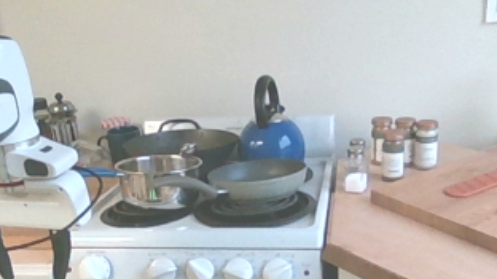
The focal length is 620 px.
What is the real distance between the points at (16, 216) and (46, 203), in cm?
5.5
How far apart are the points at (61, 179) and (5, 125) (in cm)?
10.6
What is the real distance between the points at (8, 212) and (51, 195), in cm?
7.6
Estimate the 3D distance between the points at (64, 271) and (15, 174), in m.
0.17
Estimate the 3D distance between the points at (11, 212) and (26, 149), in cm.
10.1
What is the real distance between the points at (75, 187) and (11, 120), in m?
0.12
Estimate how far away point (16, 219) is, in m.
0.86
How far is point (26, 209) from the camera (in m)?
0.84
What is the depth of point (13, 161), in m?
0.80
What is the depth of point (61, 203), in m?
0.83
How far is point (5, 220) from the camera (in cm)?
86.3
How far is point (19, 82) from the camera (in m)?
0.78
